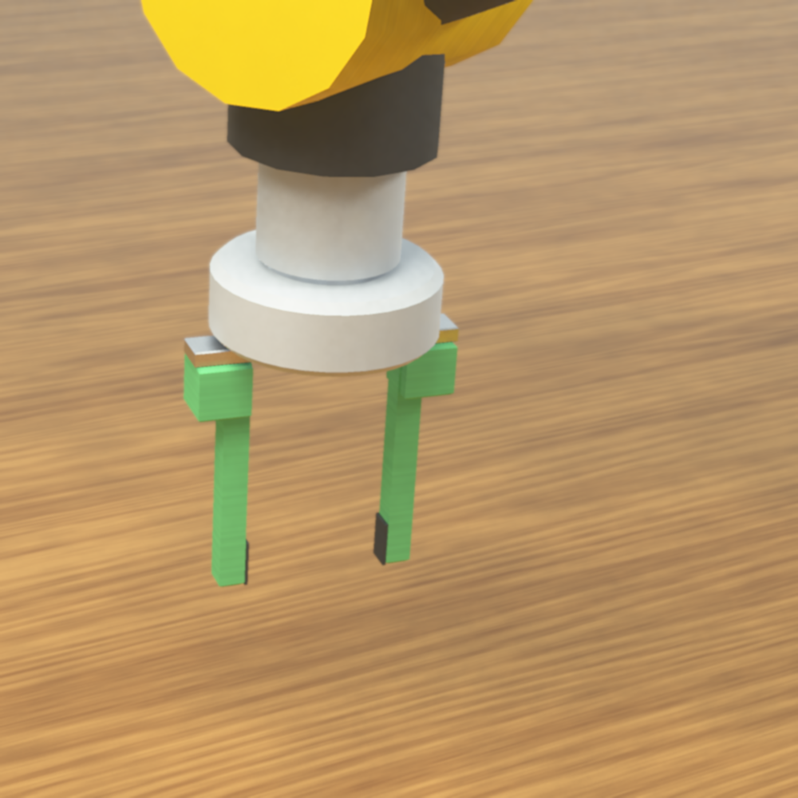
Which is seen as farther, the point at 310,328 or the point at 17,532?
the point at 17,532

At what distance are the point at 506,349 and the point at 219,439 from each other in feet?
2.016

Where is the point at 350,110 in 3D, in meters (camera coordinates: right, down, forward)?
(-0.016, -0.095, 0.668)

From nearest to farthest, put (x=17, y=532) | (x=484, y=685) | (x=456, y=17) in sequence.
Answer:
(x=456, y=17) < (x=484, y=685) < (x=17, y=532)

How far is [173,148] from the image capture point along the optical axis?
6.449ft

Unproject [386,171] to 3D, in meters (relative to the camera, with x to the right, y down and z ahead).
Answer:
(-0.004, -0.076, 0.682)

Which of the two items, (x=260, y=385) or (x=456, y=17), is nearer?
(x=456, y=17)

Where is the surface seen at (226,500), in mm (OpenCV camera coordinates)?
(-64, 38, 750)

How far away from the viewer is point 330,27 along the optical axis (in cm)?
62.9

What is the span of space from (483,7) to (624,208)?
42.80 inches

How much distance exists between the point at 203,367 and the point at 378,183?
9.2 centimetres

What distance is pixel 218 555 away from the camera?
76.2cm

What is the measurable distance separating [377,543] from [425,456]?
35.9 centimetres

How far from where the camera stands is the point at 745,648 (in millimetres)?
912

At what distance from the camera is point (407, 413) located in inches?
30.06

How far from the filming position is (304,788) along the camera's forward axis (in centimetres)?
79.3

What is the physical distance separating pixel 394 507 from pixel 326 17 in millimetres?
220

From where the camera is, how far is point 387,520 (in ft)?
2.568

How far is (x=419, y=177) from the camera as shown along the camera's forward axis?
1.840m

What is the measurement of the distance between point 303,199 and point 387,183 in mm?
30

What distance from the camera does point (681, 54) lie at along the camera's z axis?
2506mm

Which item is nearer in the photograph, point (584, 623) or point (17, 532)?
point (584, 623)

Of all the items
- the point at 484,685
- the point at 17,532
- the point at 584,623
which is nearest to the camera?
the point at 484,685
